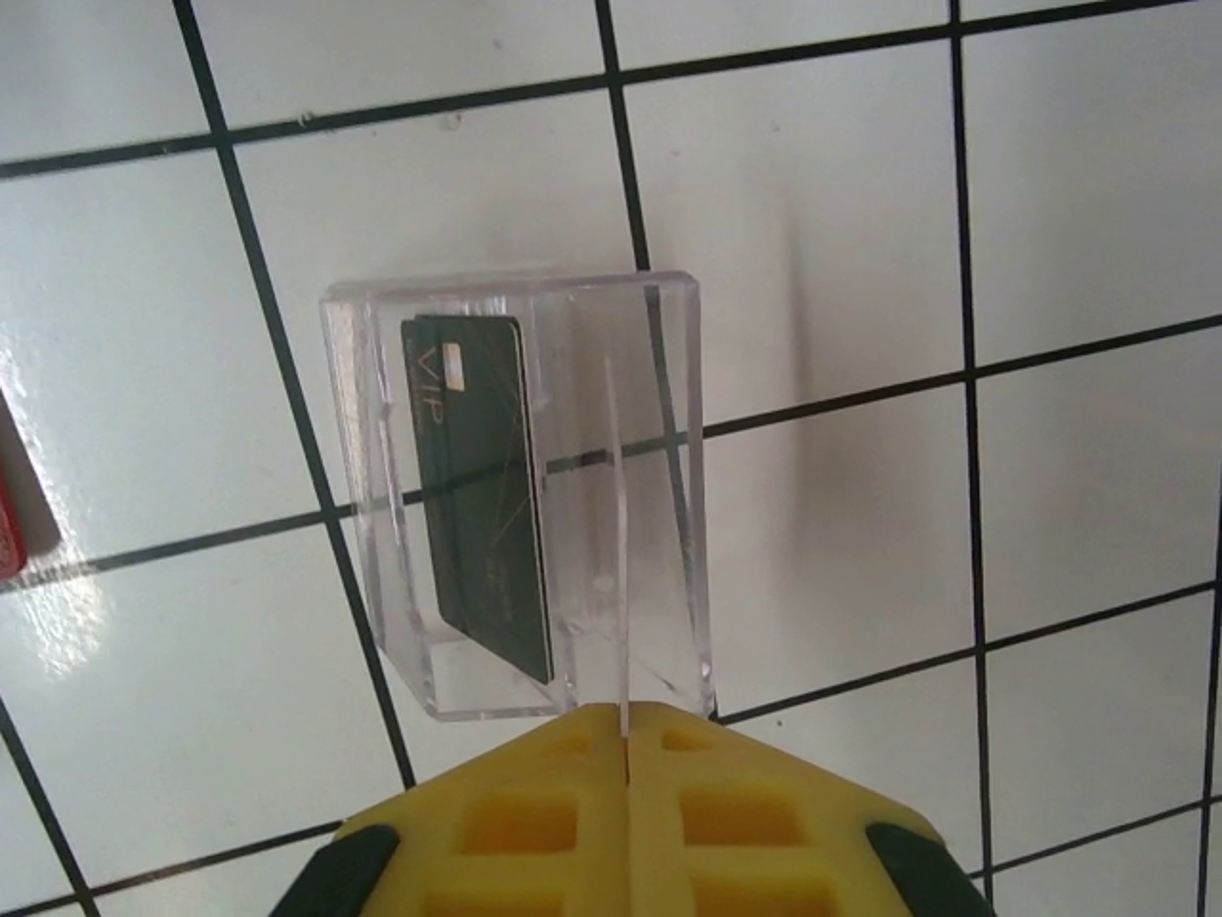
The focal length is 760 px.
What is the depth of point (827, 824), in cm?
6.2
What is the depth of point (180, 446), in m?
0.200
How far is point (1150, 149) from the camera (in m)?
0.231
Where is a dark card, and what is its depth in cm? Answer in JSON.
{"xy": [478, 499], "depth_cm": 18.4}
